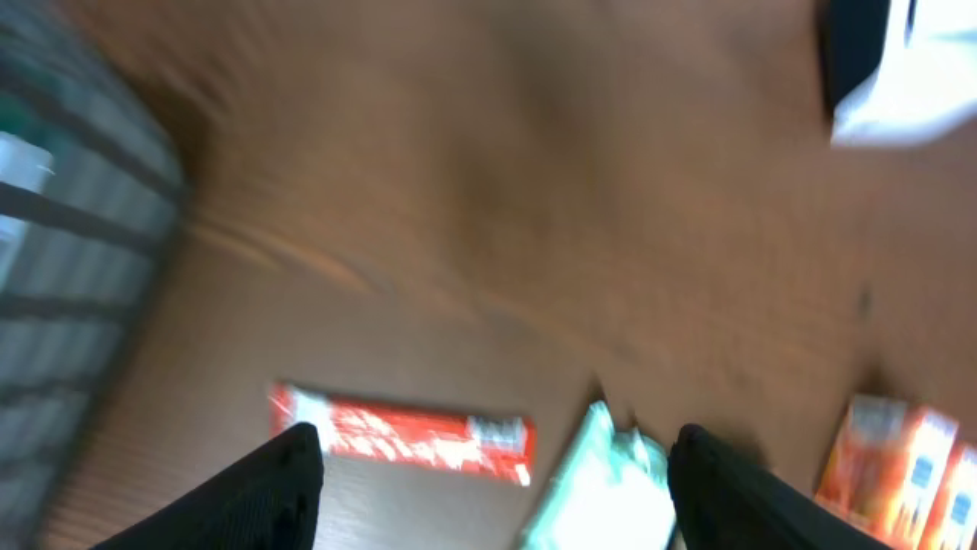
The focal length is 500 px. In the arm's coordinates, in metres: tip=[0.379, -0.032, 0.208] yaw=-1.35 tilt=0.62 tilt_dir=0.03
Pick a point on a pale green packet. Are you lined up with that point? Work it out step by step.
Pale green packet: pixel (605, 511)
Spot straight below the gripper: (441, 383)
Error right in the picture ≈ 0.104 m
Error up in the picture ≈ -0.079 m
Picture right, in the arm's axes = (cos(yaw), sin(yaw)) = (cos(-1.35), sin(-1.35)) = (0.219, -0.976)
Picture up, in the arm's axes = (-sin(yaw), cos(yaw)) = (0.976, 0.219)
Move = error right × picture right + error up × picture up = 0.104 × (0.219, -0.976) + (-0.079) × (0.976, 0.219) = (-0.054, -0.119) m
New position = tip + move = (0.379, -0.032) + (-0.054, -0.119) = (0.325, -0.151) m
Length of the move = √((-0.054)² + (-0.119)²) = 0.131 m
Lined up (within 0.02 m)? 0.131 ≥ 0.02, so no
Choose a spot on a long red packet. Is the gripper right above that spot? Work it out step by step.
Long red packet: pixel (466, 443)
Spot straight below the gripper: (441, 383)
Error right in the picture ≈ 0.015 m
Error up in the picture ≈ -0.036 m
Picture right, in the arm's axes = (cos(yaw), sin(yaw)) = (cos(-1.35), sin(-1.35)) = (0.219, -0.976)
Picture up, in the arm's axes = (-sin(yaw), cos(yaw)) = (0.976, 0.219)
Move = error right × picture right + error up × picture up = 0.015 × (0.219, -0.976) + (-0.036) × (0.976, 0.219) = (-0.032, -0.023) m
New position = tip + move = (0.379, -0.032) + (-0.032, -0.023) = (0.347, -0.055) m
Length of the move = √((-0.032)² + (-0.023)²) = 0.039 m
Lined up (within 0.02 m)? 0.039 ≥ 0.02, so no
